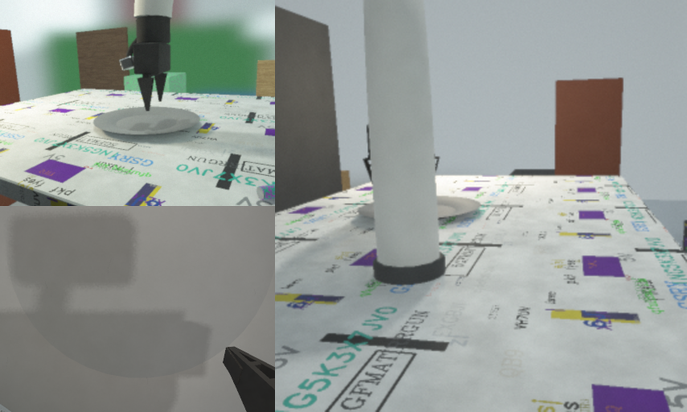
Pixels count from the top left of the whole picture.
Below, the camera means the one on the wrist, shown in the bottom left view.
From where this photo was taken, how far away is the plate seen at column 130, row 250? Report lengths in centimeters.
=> It's roughly 12.5 centimeters from the lens.
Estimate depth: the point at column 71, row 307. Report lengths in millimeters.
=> The depth is 134 millimeters.
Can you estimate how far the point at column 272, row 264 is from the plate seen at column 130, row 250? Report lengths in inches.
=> Roughly 3.1 inches.
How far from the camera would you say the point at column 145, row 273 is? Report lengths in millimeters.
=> Looks like 130 millimeters.
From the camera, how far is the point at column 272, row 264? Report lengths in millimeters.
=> 134 millimeters from the camera.
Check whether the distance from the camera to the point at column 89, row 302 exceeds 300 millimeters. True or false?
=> false
